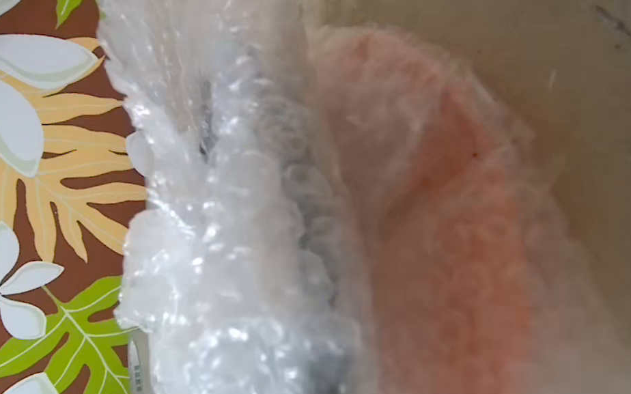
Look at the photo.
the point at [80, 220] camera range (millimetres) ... 589
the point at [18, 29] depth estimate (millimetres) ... 533
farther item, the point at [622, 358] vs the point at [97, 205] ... point at [97, 205]
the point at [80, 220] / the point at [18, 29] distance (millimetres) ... 226
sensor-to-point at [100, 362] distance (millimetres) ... 618
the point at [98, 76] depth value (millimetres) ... 585
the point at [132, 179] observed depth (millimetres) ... 621
